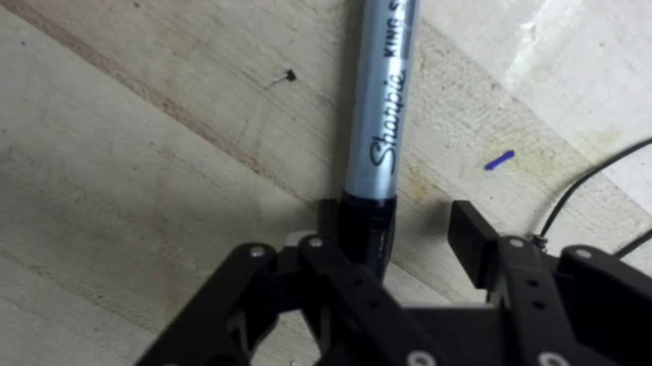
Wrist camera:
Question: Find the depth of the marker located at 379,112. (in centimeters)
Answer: It's about 14 centimeters away.

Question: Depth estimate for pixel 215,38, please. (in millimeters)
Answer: Estimated at 146 millimeters.

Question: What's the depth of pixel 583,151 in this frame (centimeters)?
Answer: Roughly 17 centimeters from the viewpoint.

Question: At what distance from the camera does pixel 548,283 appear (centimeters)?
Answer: I'd estimate 10 centimeters.

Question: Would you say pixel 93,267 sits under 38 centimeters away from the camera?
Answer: yes

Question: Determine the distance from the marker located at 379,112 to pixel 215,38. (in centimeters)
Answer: ~7 centimeters

